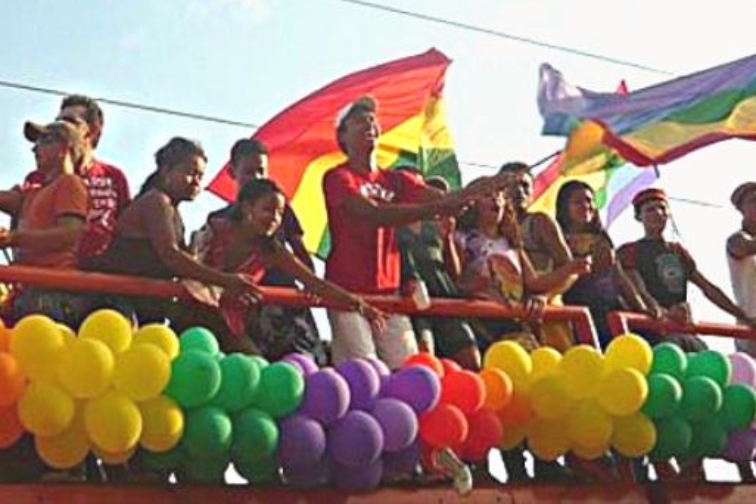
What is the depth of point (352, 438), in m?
6.25
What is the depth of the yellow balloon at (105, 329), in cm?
582.4
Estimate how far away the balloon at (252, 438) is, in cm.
601.2
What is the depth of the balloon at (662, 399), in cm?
712.5
